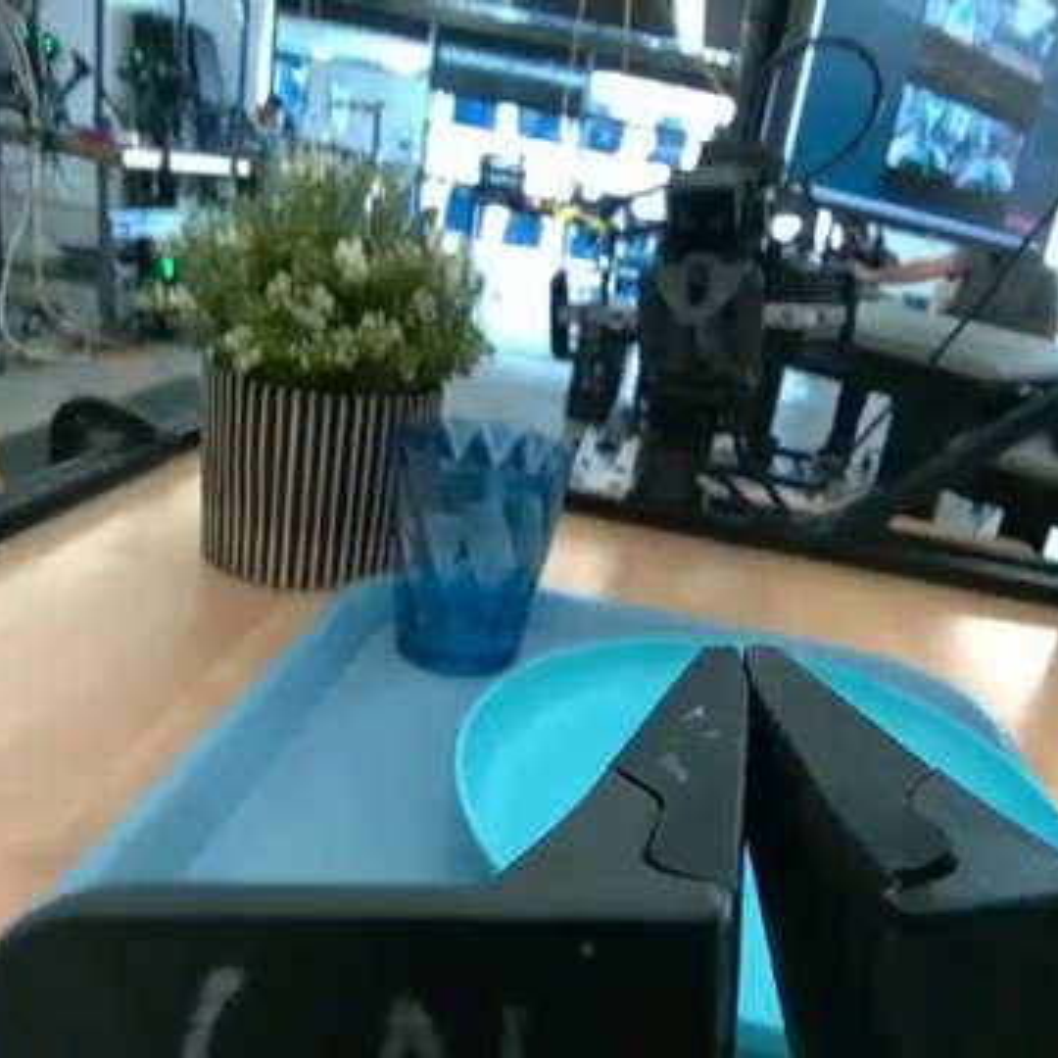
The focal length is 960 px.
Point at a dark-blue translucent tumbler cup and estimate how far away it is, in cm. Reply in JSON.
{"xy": [483, 471], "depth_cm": 44.4}
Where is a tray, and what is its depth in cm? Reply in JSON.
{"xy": [307, 794], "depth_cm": 37.8}
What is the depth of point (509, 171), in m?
4.45
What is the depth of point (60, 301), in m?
4.44
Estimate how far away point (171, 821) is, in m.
0.33
